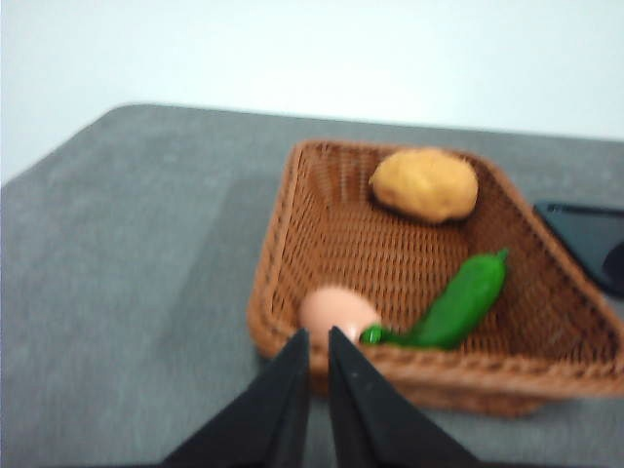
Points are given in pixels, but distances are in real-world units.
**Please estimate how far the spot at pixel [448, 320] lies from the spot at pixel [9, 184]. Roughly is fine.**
43 centimetres

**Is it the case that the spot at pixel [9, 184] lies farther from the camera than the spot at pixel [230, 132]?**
Nope

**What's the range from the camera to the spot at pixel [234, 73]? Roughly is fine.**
68 centimetres

